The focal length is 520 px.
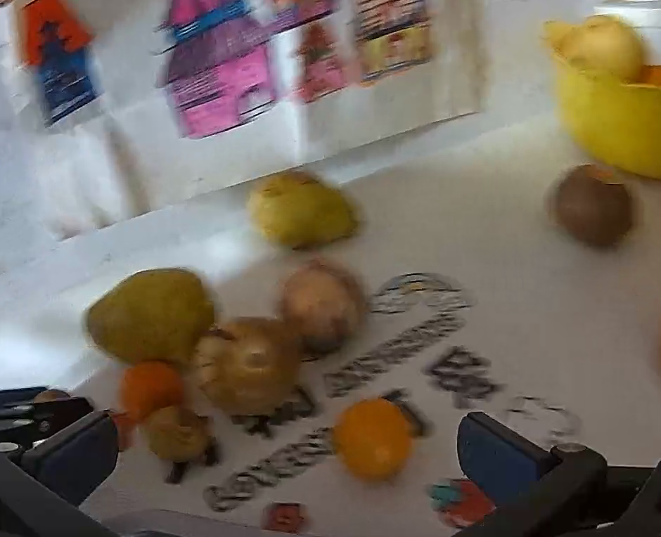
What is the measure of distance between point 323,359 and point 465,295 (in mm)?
98

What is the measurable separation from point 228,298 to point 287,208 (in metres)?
0.068

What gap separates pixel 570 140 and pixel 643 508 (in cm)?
46.4

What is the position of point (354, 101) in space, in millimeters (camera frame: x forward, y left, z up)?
(383, -19, 126)

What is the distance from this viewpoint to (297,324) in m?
0.265

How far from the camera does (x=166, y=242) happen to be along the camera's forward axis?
364mm

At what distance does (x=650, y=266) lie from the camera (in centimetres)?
31.9

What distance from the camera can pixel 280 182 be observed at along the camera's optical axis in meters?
0.332

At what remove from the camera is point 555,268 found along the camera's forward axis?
1.072 feet

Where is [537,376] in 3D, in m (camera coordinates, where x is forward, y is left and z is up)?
(0.261, -0.111, -0.056)

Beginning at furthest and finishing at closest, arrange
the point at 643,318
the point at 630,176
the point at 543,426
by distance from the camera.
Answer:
the point at 630,176 → the point at 643,318 → the point at 543,426

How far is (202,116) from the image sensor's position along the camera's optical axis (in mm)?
331

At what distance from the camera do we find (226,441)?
242 millimetres

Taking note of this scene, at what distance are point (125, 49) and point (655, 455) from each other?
370mm

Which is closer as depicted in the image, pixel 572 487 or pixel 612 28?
pixel 572 487

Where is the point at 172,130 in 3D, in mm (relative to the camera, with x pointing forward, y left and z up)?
(324, 101, 91)

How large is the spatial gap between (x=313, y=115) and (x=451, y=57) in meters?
0.143

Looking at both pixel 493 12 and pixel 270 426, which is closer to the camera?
pixel 270 426

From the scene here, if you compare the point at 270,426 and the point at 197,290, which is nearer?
the point at 270,426

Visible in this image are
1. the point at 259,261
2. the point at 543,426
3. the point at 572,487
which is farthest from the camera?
the point at 259,261

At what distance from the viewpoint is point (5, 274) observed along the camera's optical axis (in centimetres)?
31.2

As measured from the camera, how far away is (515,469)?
0.097 m

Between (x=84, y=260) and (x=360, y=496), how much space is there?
0.248 metres
